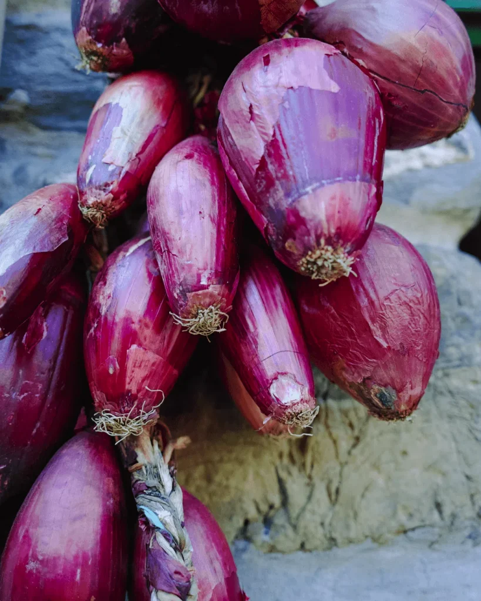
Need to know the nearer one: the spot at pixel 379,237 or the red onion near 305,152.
the red onion near 305,152
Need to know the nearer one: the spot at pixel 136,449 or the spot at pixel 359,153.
the spot at pixel 359,153
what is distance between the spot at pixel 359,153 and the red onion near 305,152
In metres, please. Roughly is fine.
roughly 0.02 m
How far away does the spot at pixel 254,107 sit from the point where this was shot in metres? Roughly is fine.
roughly 0.32 m
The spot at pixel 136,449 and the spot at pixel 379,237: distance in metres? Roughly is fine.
roughly 0.14 m
